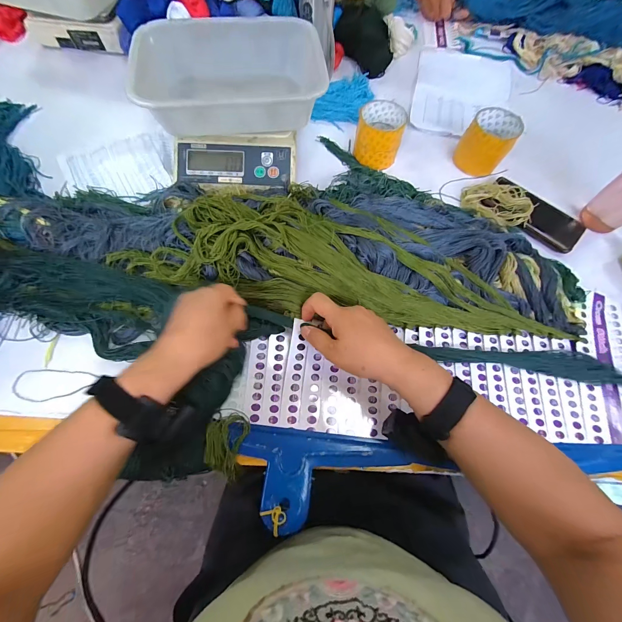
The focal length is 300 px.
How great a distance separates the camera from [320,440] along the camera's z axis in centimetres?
36.5

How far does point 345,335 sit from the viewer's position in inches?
12.92

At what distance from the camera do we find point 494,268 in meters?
0.417

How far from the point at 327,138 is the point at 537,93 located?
51.8 cm

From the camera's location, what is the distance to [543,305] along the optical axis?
42.7cm

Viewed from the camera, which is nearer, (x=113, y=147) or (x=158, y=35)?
(x=158, y=35)

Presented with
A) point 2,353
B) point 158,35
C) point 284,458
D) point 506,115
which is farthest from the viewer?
point 506,115

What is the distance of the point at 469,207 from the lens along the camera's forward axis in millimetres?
518

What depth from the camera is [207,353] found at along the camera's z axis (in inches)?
12.35

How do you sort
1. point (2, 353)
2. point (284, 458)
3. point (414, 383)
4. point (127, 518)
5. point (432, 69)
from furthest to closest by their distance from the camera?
point (127, 518) → point (432, 69) → point (2, 353) → point (284, 458) → point (414, 383)

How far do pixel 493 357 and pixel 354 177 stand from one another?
0.358 metres

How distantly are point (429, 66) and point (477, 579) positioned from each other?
97.3 centimetres

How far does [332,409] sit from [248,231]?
261 millimetres

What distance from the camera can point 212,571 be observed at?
15.53 inches

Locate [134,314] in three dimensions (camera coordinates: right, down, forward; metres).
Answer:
(-0.242, 0.005, 0.408)

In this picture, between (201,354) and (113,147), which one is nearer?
(201,354)

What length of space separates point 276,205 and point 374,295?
7.45 inches

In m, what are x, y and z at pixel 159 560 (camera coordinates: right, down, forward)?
(-0.418, 0.690, 0.823)

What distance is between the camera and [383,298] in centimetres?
40.8

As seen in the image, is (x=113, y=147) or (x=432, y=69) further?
(x=432, y=69)

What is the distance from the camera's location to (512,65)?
70.7cm

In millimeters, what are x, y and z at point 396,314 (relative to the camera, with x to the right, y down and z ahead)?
(120, 5, 416)

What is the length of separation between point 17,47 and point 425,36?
3.042ft
